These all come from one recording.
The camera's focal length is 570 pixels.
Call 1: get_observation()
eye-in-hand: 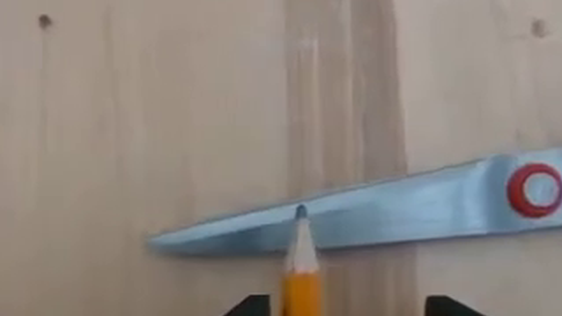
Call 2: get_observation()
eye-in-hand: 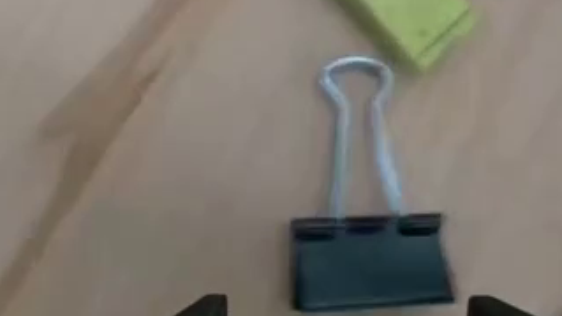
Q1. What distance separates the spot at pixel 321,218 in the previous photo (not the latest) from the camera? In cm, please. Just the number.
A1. 11.4

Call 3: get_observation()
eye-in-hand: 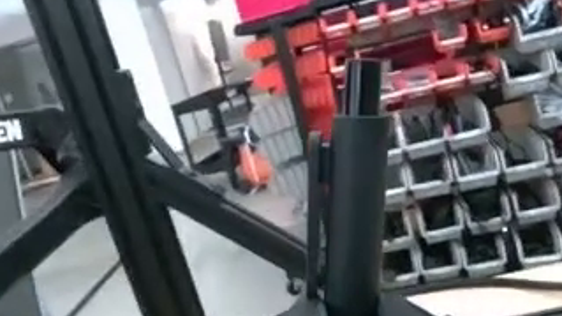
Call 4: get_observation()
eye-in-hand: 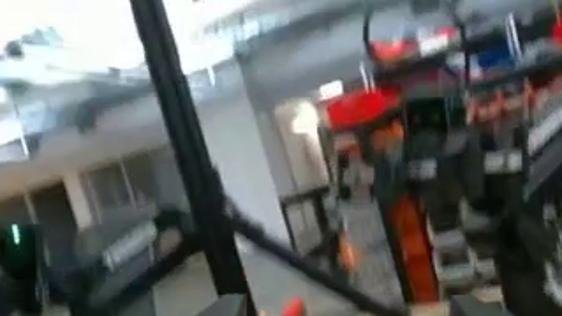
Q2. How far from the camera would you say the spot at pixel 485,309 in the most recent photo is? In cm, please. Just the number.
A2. 9.3

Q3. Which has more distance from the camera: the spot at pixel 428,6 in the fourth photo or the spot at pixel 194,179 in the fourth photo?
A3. spot at pixel 428,6 in the fourth photo

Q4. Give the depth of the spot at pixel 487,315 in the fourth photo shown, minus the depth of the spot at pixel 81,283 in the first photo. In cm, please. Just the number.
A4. -2.4

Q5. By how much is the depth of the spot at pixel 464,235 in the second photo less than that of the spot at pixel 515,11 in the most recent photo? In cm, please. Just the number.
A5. 456.1

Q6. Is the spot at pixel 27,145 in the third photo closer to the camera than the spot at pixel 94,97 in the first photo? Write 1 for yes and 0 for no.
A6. 0

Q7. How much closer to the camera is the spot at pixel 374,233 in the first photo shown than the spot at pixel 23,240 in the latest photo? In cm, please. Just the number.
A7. 63.2

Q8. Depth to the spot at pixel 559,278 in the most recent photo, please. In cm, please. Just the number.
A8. 66.6

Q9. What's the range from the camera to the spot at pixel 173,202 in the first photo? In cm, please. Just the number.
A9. 11.9

